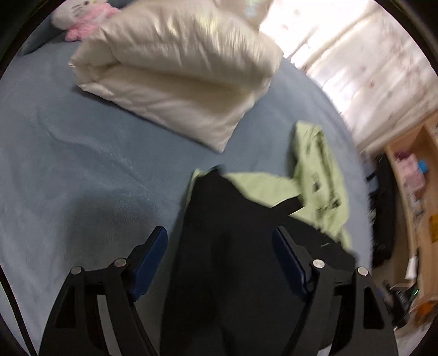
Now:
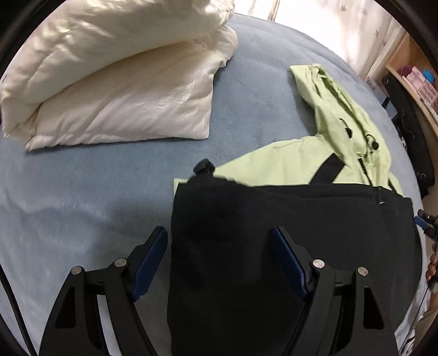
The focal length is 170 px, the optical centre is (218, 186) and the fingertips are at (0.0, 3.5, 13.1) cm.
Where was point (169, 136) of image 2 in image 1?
[199, 140]
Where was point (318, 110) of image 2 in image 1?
[300, 162]
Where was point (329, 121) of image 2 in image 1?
[304, 173]
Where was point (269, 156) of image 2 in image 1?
[254, 180]
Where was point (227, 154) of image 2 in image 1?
[229, 168]
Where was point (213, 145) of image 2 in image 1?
[223, 159]
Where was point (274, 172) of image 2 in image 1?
[254, 192]
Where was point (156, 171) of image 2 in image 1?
[183, 159]
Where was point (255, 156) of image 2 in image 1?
[246, 177]
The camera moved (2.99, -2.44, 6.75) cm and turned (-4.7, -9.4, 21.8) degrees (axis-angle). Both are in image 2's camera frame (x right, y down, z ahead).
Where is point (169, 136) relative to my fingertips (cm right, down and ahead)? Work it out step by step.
Match in image 1: (199, 140)
Lens distortion: small
Without the rotation = (199, 140) rotated by (4.7, 9.4, -21.8) degrees = (208, 131)
Disparity in x = 208 - 169 = 39 px
Pixels from centre = 208 - 218 = -10 px
Depth = (focal length · move right - pixels from centre · move ahead) / disparity = (170 · 2.99 - (-10) · 6.75) / 39 = (508.3 - (-67.5)) / 39 = 575.8 / 39 = 14.8 cm
Right of the camera ≈ -4.5 cm
Down from the camera ≈ -4.6 cm
Offset = (right, down, depth) - fingertips = (-4.5, -4.6, 14.8) - (0.0, 3.5, 13.1) = (-4.5, -8.1, 1.7) cm
Is that point where the fingertips would close? no
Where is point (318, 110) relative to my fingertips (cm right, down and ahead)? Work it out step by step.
Match in image 1: (300, 162)
Lens distortion: too large to triangulate
Depth ≈ 20.4 cm
Right of the camera ≈ 15.0 cm
Down from the camera ≈ -11.4 cm
Offset = (right, down, depth) - fingertips = (15.0, -11.4, 20.4) - (0.0, 3.5, 13.1) = (15.0, -14.9, 7.3) cm
Is that point where the fingertips would close? no
